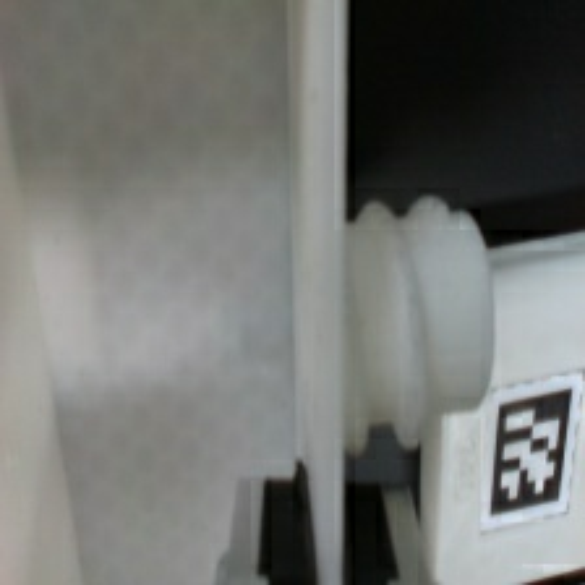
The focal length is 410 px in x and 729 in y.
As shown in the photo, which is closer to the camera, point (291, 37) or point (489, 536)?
point (291, 37)

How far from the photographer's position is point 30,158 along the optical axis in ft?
0.28

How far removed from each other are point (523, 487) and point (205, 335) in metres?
0.09

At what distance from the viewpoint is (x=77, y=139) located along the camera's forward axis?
8.6 cm

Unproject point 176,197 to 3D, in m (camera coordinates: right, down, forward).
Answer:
(-0.027, -0.012, 0.094)

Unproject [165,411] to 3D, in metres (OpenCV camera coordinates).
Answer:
(-0.033, 0.018, 0.105)

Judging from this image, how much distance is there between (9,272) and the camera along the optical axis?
82 mm

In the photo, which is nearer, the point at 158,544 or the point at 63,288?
the point at 63,288

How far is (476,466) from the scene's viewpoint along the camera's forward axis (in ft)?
0.35

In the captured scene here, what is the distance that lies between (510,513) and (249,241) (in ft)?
0.26

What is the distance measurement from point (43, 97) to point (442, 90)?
0.09 meters

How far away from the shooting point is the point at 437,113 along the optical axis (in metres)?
0.10

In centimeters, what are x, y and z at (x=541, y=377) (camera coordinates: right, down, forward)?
(6.1, 1.3, 10.3)

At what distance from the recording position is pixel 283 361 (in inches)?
4.13

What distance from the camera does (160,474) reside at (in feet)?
0.35

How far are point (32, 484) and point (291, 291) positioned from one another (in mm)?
61

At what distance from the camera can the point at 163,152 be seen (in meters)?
0.09

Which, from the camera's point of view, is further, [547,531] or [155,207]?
[547,531]

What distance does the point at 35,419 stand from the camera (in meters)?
0.09

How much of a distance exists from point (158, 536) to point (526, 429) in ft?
0.32

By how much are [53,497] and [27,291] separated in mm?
28
